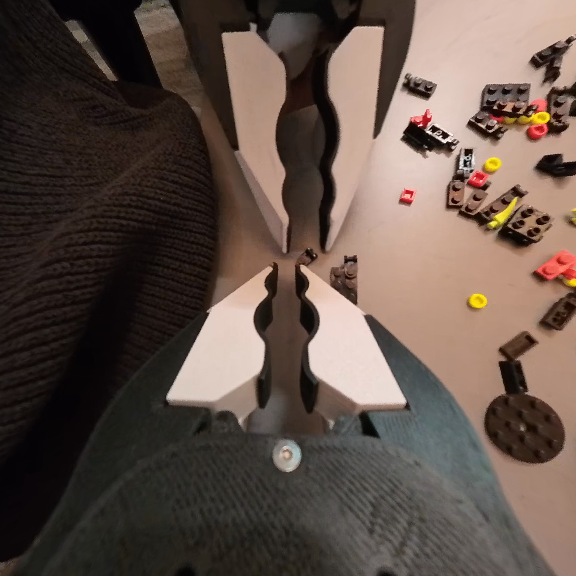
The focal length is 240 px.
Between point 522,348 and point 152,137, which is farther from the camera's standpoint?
point 152,137

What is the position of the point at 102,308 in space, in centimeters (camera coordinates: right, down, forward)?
(-9.2, 1.0, 12.0)

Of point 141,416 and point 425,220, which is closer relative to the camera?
point 141,416

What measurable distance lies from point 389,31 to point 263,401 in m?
0.156

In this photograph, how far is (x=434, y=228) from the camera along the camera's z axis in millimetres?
150

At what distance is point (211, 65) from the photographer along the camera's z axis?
98 millimetres

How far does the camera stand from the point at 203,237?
0.500 ft

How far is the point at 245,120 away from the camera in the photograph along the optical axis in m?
0.110

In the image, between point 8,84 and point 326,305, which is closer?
point 326,305

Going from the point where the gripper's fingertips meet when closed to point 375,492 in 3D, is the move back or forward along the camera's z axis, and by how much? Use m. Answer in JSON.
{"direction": "back", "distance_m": 0.108}

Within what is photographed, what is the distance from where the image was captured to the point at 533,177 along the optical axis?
0.143m

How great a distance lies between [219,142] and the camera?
7.66 inches

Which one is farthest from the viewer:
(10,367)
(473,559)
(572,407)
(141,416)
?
(572,407)

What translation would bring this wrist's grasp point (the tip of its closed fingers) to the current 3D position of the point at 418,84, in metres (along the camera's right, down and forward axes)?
(0.088, -0.123, 0.010)

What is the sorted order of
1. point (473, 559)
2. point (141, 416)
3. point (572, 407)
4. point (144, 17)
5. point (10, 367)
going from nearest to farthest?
point (473, 559)
point (141, 416)
point (10, 367)
point (572, 407)
point (144, 17)

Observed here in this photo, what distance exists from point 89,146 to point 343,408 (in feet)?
0.618

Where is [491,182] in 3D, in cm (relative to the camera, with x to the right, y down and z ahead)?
(12.4, -6.4, 14.7)

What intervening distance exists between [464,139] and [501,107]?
2.4cm

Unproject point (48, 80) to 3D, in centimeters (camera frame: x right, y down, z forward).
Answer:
(-14.6, -12.6, 14.7)

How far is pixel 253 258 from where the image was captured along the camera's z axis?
171 millimetres

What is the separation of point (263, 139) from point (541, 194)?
0.533ft

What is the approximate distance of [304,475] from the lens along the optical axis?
1.85 inches

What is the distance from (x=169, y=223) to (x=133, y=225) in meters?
0.019

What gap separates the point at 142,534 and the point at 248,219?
0.540ft

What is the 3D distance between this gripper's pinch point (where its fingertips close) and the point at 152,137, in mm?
119

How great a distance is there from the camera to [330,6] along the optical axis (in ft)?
0.318

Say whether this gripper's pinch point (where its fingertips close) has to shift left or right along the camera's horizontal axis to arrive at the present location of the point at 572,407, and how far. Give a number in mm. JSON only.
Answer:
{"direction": "right", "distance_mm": 142}
